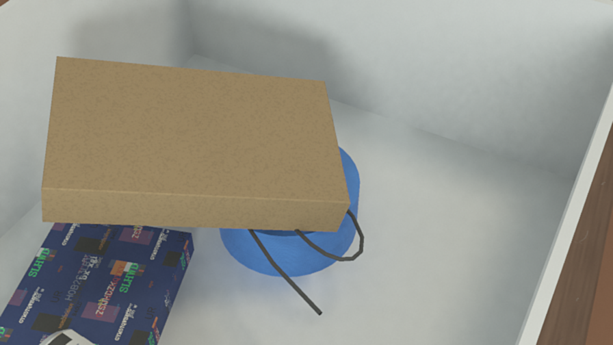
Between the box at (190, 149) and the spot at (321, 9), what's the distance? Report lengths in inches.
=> Around 8.4 inches.
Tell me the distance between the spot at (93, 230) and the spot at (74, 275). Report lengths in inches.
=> Close to 1.7 inches.
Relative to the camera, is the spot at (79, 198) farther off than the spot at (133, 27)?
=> No.
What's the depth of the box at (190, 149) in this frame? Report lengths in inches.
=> 19.3 inches.
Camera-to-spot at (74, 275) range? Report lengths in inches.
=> Maybe 20.6 inches.
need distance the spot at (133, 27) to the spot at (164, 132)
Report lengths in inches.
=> approx 7.3 inches
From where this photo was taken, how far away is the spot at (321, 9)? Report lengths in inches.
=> 25.0 inches, roughly.
